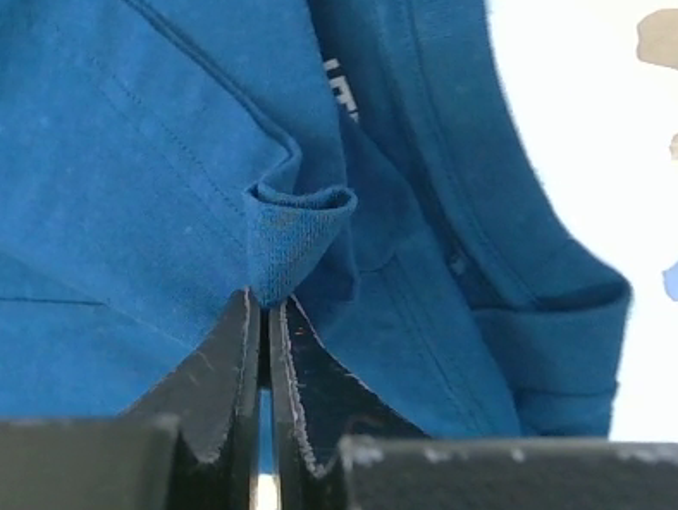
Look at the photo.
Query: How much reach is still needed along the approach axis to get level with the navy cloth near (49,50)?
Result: 7.5 centimeters along the approach axis.
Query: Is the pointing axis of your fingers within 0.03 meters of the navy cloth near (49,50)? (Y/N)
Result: N
